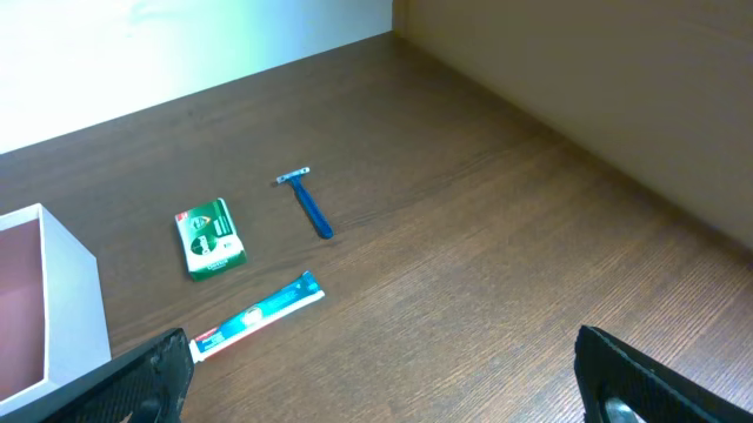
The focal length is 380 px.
Relative to the gripper's fingertips, the closer of the toothpaste tube located at x=301, y=293 and the blue razor located at x=291, y=176 is the toothpaste tube.
The way the green packet located at x=213, y=246 must go, vertically in the frame, to land at the blue razor located at x=291, y=176 is up.
Answer: to be horizontally centred in the photo, the green packet located at x=213, y=246 moves right.
